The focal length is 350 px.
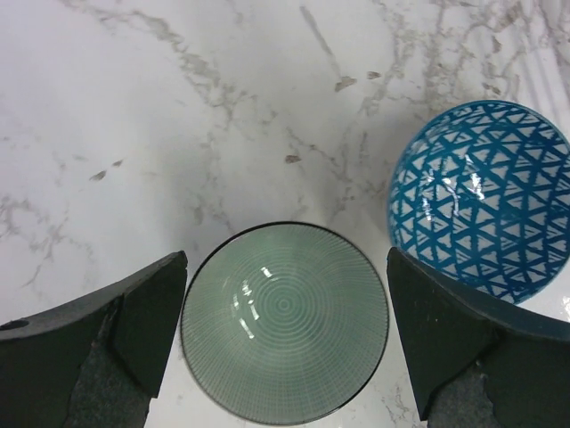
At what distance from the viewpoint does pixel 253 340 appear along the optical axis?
22.3 cm

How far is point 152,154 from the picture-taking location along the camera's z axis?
0.228 m

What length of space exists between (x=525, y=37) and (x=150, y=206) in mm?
286

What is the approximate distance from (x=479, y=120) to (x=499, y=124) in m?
0.012

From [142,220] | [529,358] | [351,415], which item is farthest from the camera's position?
[351,415]

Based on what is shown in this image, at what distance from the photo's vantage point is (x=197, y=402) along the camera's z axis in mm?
244

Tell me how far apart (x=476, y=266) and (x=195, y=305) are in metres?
0.179

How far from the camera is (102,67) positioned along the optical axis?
220 mm

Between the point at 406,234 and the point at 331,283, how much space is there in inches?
2.34

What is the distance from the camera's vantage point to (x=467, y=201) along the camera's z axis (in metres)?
0.240

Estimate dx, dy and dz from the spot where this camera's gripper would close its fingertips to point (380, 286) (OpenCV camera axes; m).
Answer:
(0.050, 0.020, 0.038)

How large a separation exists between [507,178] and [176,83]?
226 mm

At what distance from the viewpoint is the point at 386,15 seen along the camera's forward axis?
9.25 inches

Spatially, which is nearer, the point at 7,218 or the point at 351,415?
the point at 7,218

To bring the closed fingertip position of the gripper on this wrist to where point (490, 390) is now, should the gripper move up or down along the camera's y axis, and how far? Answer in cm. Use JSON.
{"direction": "down", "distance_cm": 1.9}

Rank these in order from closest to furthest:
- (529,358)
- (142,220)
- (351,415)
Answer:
(529,358)
(142,220)
(351,415)

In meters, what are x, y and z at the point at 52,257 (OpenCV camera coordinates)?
(-0.156, 0.028, 0.227)

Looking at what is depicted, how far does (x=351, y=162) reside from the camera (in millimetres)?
241

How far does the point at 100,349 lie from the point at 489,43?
0.289 metres

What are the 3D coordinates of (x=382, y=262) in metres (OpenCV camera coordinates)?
(0.066, 0.034, 0.249)

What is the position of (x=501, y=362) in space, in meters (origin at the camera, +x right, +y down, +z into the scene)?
(0.042, 0.029, 0.069)

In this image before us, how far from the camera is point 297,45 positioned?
231 millimetres

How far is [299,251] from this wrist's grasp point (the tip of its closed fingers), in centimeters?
7.0

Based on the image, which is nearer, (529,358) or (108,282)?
(529,358)

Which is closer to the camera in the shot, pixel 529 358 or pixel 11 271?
pixel 529 358

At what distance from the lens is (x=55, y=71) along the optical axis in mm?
218

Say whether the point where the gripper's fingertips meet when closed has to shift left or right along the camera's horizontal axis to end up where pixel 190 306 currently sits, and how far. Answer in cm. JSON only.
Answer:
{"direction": "left", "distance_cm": 5.0}
